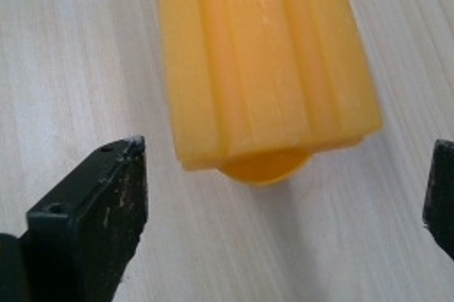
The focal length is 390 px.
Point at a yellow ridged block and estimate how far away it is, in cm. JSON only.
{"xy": [271, 85], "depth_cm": 13.2}
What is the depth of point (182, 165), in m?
0.13
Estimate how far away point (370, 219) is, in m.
0.21
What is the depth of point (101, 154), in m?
0.09
